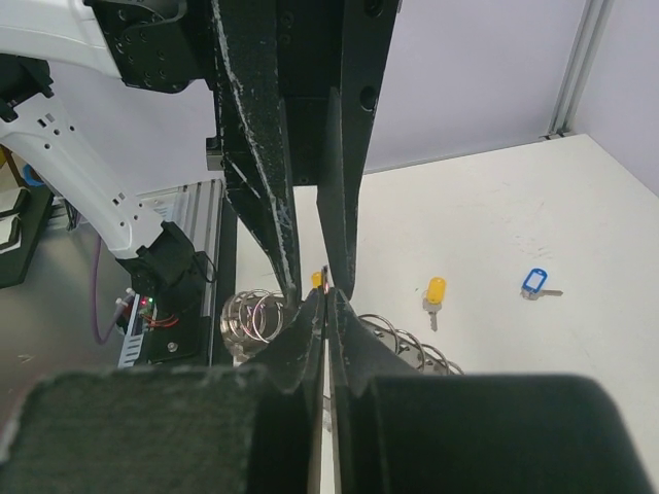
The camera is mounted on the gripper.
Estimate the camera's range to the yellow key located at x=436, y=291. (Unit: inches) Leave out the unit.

22.4

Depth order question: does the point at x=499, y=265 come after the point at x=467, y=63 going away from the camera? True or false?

False.

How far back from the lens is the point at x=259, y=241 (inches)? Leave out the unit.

7.2

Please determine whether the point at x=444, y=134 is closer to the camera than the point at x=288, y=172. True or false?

False.

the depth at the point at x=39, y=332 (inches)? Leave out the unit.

24.4

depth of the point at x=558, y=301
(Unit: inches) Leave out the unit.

21.3

